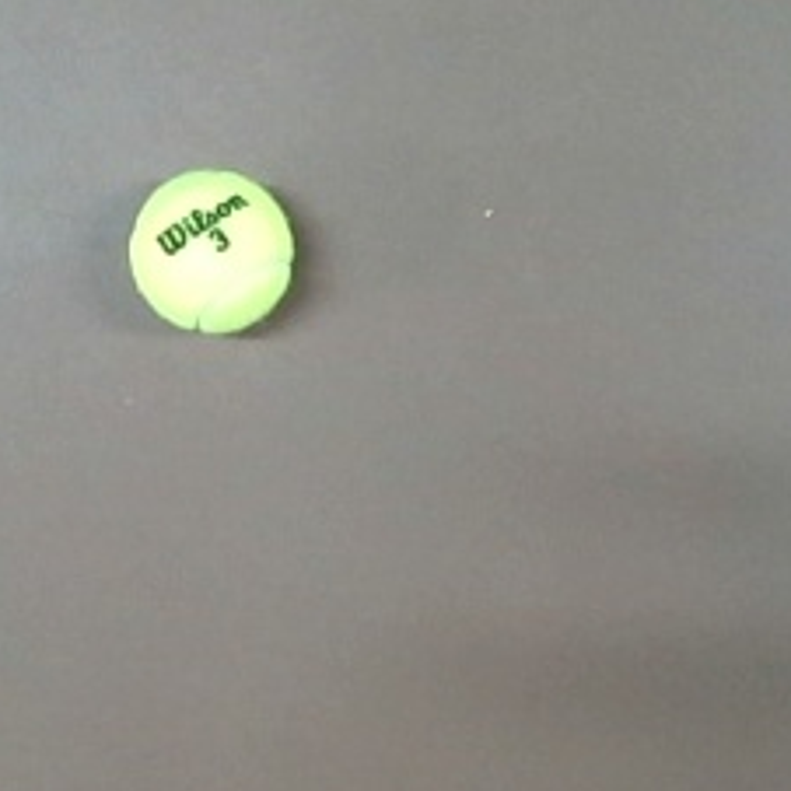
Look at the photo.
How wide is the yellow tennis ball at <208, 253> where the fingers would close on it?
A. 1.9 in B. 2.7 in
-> B
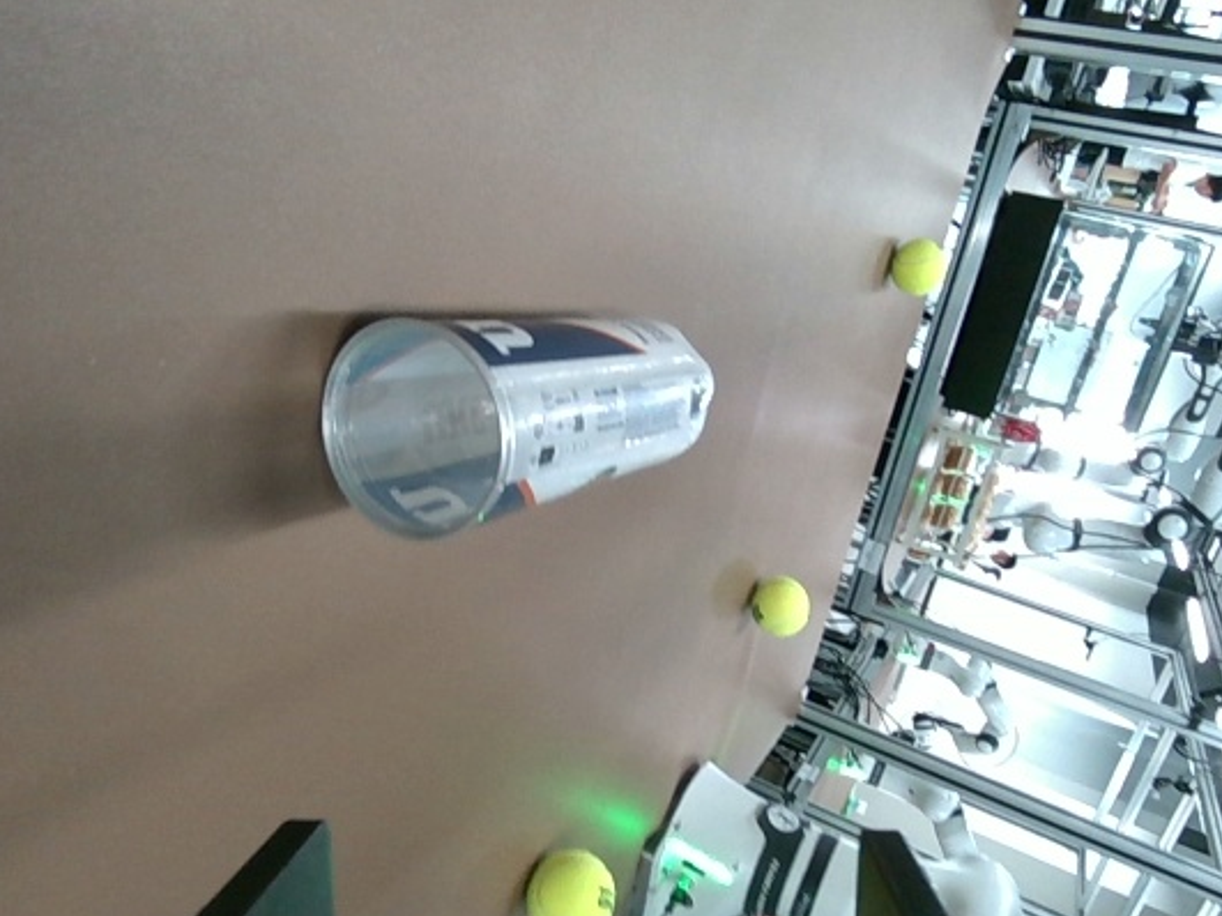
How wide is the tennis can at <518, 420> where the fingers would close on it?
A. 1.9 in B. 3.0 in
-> B
